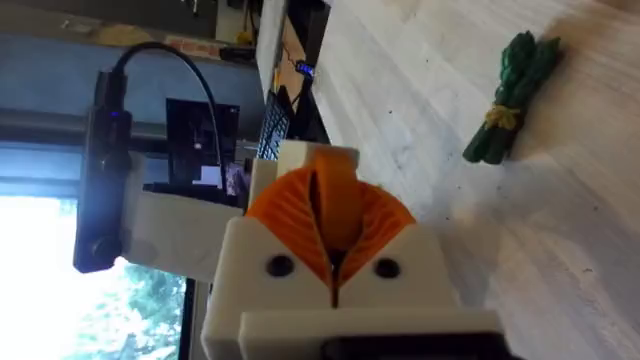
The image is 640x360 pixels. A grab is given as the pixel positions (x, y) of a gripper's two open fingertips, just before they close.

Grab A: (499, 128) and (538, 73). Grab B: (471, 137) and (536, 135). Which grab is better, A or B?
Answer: B

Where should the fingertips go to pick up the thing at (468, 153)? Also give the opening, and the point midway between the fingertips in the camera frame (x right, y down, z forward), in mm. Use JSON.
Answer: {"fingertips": [[482, 117], [529, 150]], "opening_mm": 58, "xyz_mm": [139, -33, 283]}

